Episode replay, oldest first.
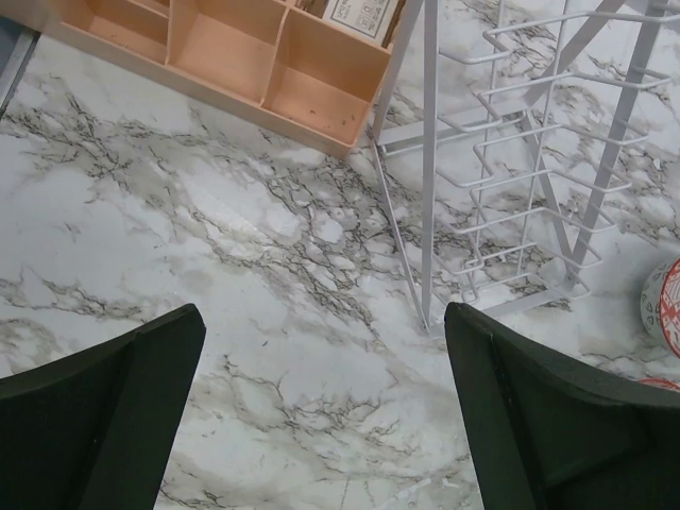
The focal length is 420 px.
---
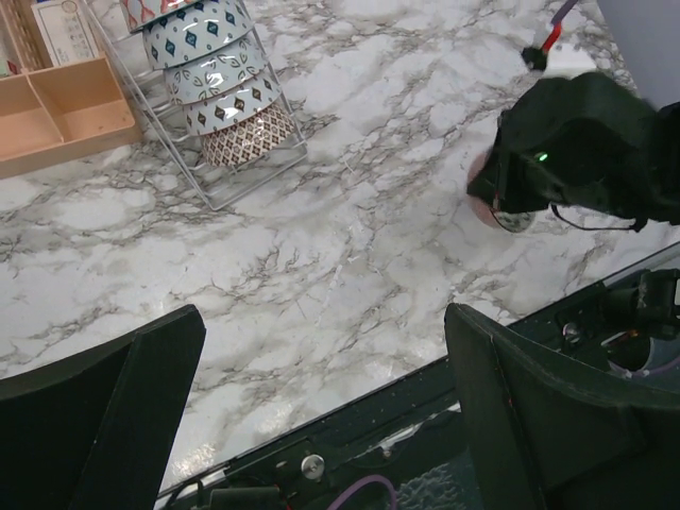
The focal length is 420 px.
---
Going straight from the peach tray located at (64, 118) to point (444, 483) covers 691 mm.
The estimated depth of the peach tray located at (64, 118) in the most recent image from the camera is 523 mm.
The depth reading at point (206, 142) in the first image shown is 370 mm.
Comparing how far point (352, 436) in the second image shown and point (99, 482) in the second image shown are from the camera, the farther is point (352, 436) in the second image shown.
